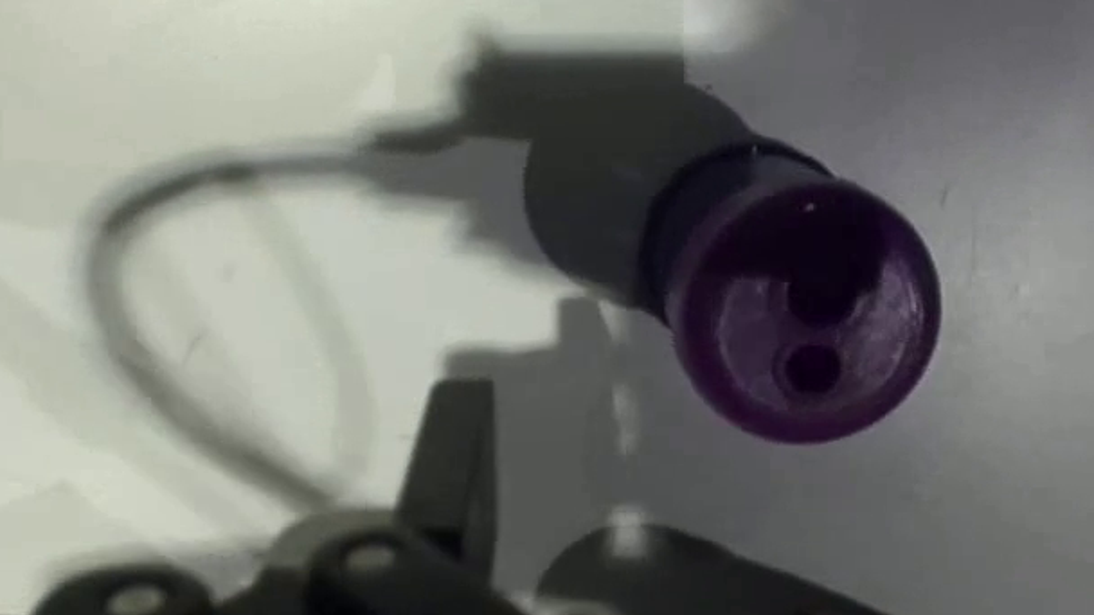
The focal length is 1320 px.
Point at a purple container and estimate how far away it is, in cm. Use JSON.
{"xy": [792, 286], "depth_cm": 22.4}
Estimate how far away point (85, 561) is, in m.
0.28
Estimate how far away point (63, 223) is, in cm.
26.6
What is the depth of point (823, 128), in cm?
27.2
